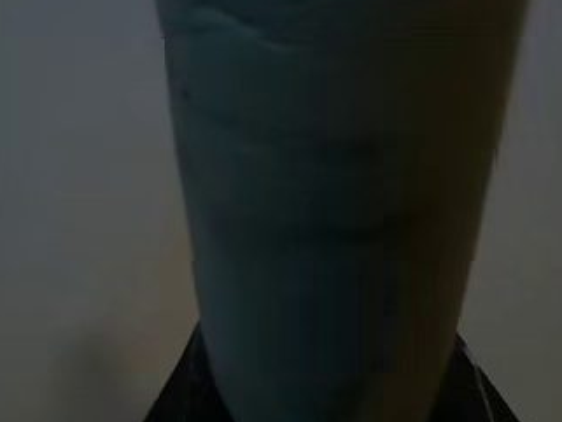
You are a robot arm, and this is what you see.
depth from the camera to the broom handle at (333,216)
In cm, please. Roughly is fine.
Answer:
5
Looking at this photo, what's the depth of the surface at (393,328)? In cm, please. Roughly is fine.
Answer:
6
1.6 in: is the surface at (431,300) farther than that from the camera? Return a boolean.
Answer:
true
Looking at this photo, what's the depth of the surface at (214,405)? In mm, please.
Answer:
70
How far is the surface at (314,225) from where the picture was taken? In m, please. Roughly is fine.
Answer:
0.05
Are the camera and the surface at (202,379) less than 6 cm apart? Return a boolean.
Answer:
false
